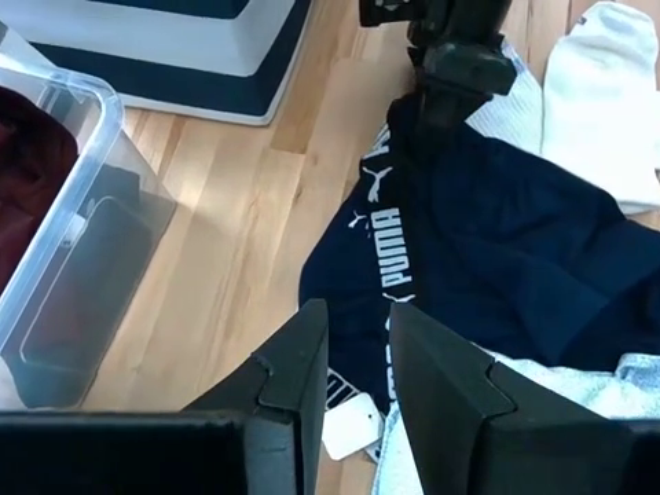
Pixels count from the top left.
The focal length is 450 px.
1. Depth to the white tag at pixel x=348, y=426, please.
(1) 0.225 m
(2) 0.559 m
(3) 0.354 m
(3)
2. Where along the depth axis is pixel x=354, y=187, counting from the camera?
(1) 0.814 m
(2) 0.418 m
(2)
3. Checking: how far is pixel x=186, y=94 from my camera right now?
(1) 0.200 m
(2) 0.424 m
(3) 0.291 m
(2)
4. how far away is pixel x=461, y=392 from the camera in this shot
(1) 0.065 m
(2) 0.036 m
(1)
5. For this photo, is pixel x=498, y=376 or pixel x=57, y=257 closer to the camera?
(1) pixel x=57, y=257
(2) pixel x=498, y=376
(2)
